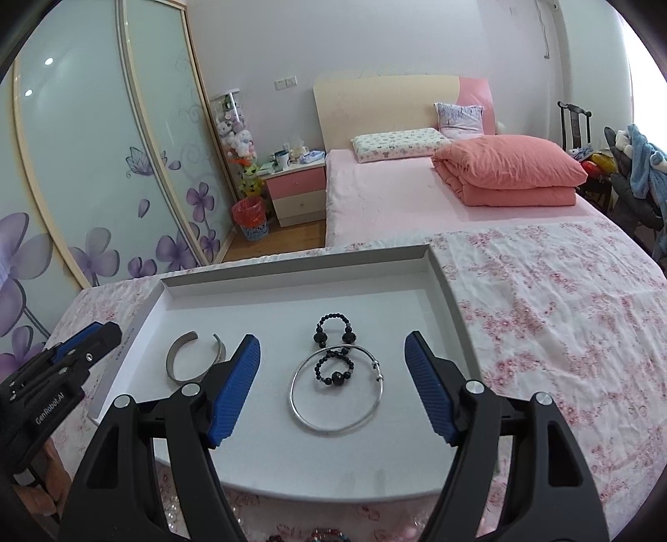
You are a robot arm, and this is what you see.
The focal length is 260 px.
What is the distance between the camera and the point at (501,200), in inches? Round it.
34 inches

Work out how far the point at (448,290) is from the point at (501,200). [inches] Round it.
38 inches

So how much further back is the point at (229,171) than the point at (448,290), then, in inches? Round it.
73 inches

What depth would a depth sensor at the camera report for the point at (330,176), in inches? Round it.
58 inches

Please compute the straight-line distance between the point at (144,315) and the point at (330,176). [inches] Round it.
55 inches

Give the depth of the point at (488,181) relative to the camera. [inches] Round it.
32 inches

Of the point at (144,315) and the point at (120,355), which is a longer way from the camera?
the point at (144,315)

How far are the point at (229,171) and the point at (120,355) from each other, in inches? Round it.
86 inches

